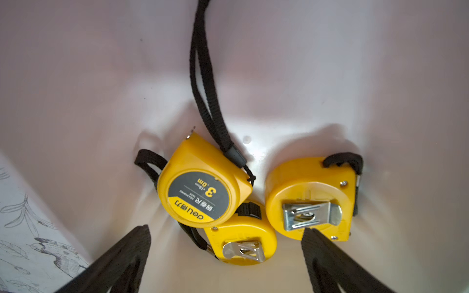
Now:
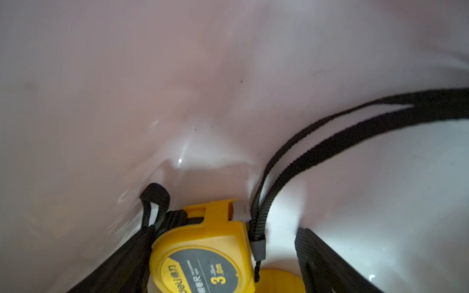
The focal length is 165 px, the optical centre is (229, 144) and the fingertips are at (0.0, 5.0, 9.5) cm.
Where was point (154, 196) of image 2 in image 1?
[145, 158]
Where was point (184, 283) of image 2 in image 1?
[194, 209]
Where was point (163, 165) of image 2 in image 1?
[143, 136]
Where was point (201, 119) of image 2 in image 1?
[141, 87]
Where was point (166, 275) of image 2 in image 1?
[180, 211]
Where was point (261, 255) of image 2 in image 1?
[240, 159]
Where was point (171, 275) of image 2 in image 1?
[182, 209]
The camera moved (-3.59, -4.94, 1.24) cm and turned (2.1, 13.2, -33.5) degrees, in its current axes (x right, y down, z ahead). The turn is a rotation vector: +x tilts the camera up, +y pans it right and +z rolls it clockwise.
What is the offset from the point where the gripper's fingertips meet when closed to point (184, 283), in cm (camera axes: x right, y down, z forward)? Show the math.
Same point in image 1: (194, 209)
Lens distortion: small
With the camera's turn undone = (194, 209) rotated by (-2.1, -13.2, 33.5) degrees = (116, 177)
Parallax in y = 177 - 283 = -106 px
Pixels from centre = 177 - 144 = 33 px
Depth = (focal length * move down - pixels from centre * move ahead) / parallax = (165 * (-4.94) - 33 * 1.24) / (-106) = (-815.1 - 40.92) / (-106) = -856.02 / (-106) = 8.1 cm
Right of the camera ~ -2.2 cm
Down from the camera ~ 6.4 cm
Offset = (right, down, depth) - fingertips = (-2.2, 6.4, 8.1) - (0.0, 5.0, 9.5) = (-2.2, 1.4, -1.4) cm
Would closing now pinch that exact spot? maybe
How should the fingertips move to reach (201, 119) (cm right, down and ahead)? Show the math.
Same point in image 1: (141, 87)
Lens distortion: small
With the camera's turn undone = (141, 87) rotated by (-2.1, -13.2, 33.5) degrees = (143, 31)
Parallax in y = 31 - 119 = -88 px
Pixels from centre = 31 - 144 = -113 px
Depth = (focal length * move down - pixels from centre * move ahead) / parallax = (165 * (-4.94) - (-113) * 1.24) / (-88) = (-815.1 - (-140.12)) / (-88) = -674.98 / (-88) = 7.7 cm
Right of the camera = (x - centre x) * depth / focal length = (201 - 229) * 7.7 / 165 = -1.3 cm
Down from the camera = (y - centre y) * depth / focal length = (119 - 144) * 7.7 / 165 = -1.2 cm
Offset = (right, down, depth) - fingertips = (-1.3, -1.2, 7.7) - (0.0, 5.0, 9.5) = (-1.3, -6.2, -1.8) cm
Would closing now pinch that exact spot? no
